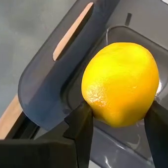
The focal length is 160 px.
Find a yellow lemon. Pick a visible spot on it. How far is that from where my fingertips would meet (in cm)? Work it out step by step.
Where the fingertips would meet: pixel (118, 108), depth ~ 11.0 cm
Yellow lemon: pixel (120, 84), depth ~ 8.6 cm
Ahead = object depth - fingertip depth = 8.6 - 11.0 = -2.4 cm
Right of the fingertips ~ -0.1 cm
Down from the fingertips ~ -1.7 cm
Straight-line distance = sqrt(ahead**2 + right**2 + down**2) = sqrt((-2.4)**2 + (-0.1)**2 + (-1.7)**2) = 2.9 cm
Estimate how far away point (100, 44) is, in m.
0.191
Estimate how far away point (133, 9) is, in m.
0.201
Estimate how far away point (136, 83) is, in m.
0.086
